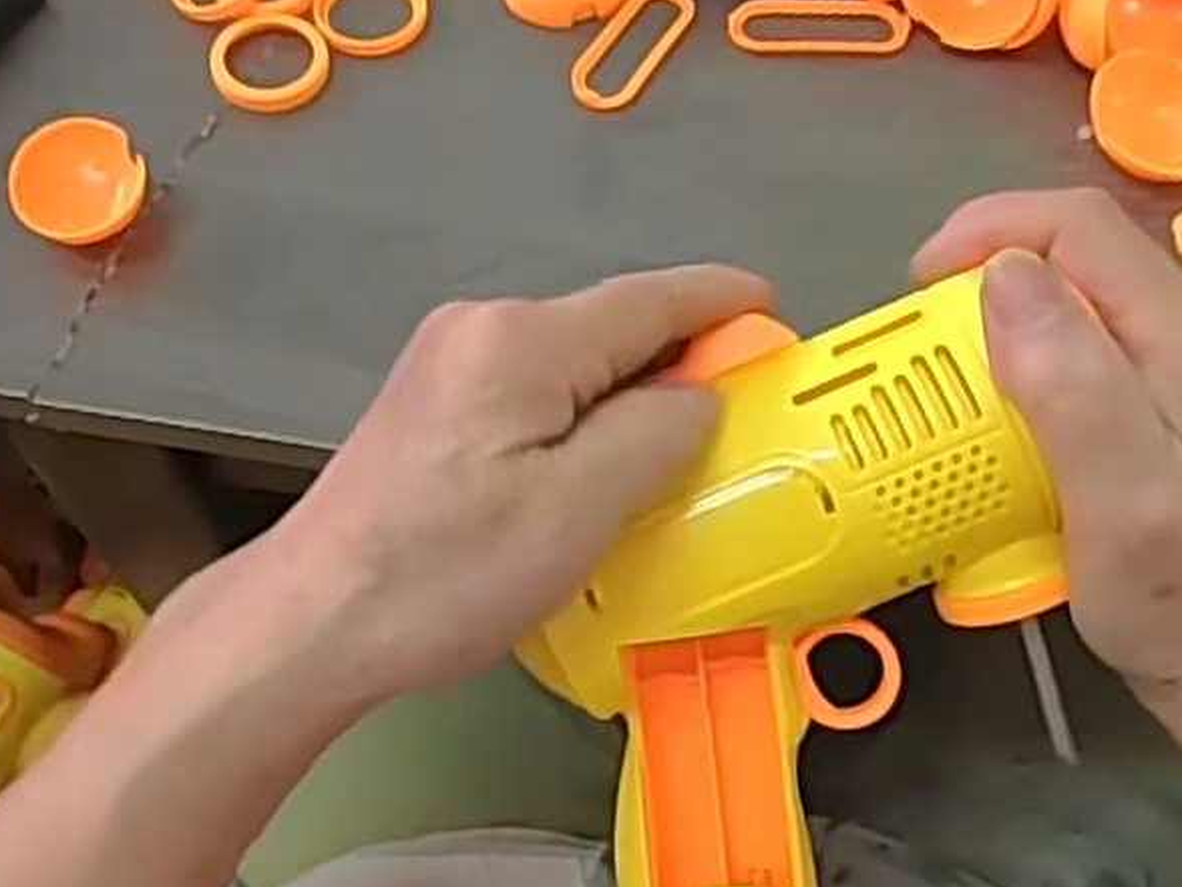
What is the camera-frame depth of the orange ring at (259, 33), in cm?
40.4
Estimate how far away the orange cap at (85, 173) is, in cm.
37.0
